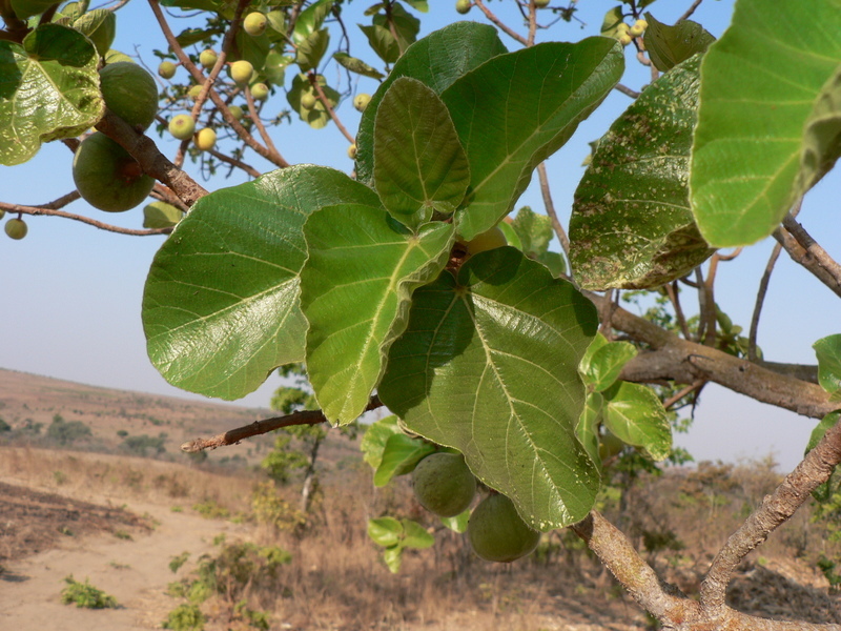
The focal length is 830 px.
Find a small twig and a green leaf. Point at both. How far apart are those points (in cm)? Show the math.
Small twig: at (265, 427), depth ~ 57.9 cm
Green leaf: at (501, 380), depth ~ 56.0 cm
Offset in the image plane ~ 16.7 cm
Depth offset = 57.9 - 56.0 = 1.9 cm
Total distance = sqrt(offset in the image plane**2 + depth offset**2) = sqrt(16.7**2 + 1.9**2) = 16.8 cm
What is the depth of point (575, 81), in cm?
52.3
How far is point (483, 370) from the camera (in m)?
0.564
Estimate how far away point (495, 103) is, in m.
0.533
